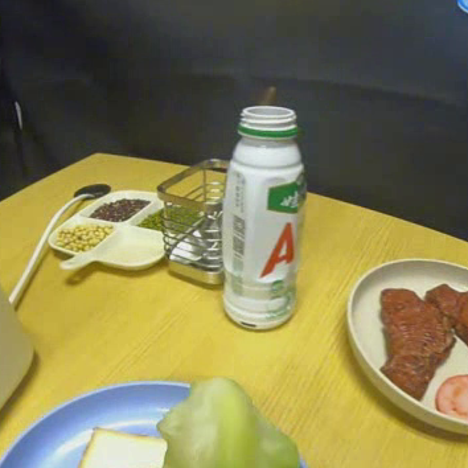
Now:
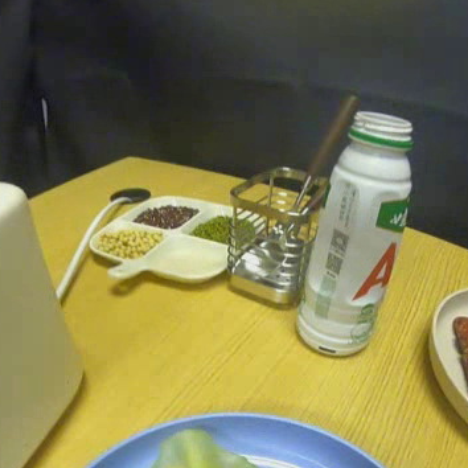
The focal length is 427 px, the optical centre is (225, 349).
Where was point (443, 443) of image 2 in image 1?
[355, 410]
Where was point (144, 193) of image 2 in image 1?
[105, 188]
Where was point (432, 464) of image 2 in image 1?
[341, 429]
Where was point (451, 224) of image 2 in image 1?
[393, 199]
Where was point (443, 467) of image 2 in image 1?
[352, 432]
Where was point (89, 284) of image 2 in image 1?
[47, 276]
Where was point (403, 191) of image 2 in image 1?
[291, 175]
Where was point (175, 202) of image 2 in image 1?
[129, 196]
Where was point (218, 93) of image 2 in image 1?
[171, 88]
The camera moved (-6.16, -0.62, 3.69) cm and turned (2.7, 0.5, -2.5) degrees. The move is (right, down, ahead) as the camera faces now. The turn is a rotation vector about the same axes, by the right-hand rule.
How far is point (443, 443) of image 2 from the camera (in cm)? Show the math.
Match in image 1: (355, 410)
Lens distortion: too large to triangulate
Depth ≈ 26.2 cm
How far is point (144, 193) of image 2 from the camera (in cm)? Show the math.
Match in image 1: (105, 188)
Lens distortion: too large to triangulate
Depth ≈ 52.8 cm
